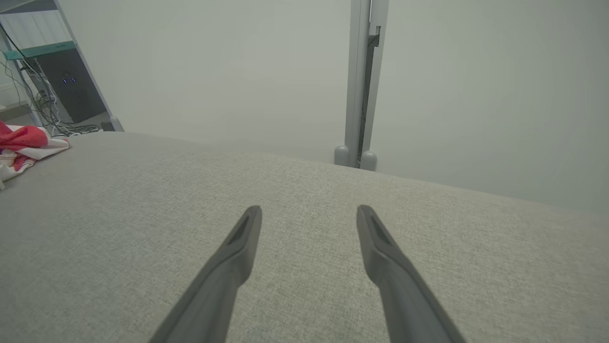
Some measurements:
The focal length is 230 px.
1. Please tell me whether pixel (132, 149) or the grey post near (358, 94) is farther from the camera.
grey post near (358, 94)
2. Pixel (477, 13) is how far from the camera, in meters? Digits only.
0.375
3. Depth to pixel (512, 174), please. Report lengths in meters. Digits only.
0.486
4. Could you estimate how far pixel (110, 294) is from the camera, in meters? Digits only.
0.162
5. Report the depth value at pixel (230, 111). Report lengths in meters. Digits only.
0.716
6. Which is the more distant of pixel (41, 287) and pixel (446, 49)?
pixel (446, 49)
